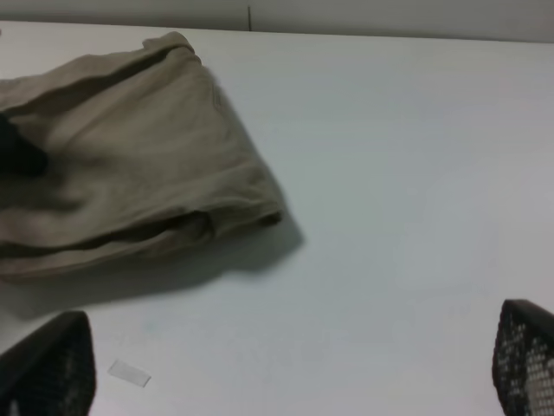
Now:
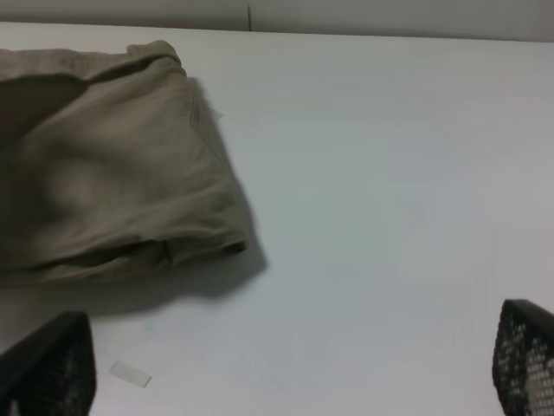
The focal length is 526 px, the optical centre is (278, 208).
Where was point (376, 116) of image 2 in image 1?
[376, 116]
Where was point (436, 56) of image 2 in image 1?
[437, 57]
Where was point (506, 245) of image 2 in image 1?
[506, 246]
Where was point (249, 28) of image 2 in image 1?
[249, 28]
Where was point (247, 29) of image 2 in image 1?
[247, 29]
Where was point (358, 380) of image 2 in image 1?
[358, 381]
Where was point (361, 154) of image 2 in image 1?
[361, 154]
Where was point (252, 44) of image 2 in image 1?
[252, 44]
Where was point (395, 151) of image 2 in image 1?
[395, 151]
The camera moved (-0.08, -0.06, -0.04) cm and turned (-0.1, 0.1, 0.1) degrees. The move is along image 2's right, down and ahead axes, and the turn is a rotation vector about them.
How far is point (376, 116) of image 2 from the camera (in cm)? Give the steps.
In image 1: (376, 116)
Lens distortion: small
With the camera's turn undone = (376, 116) rotated by (0.1, -0.1, -0.1) degrees = (375, 115)
Parallax in x = 375 − 376 = -1 px, too small to triangulate
Depth by eye ≈ 57.3 cm
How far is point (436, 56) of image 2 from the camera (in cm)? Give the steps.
In image 1: (437, 57)
Lens distortion: small
With the camera's turn undone = (437, 57) rotated by (0.1, -0.1, -0.1) degrees = (436, 56)
Parallax in x = 436 − 436 = 0 px, too small to triangulate
Depth by eye ≈ 64.3 cm
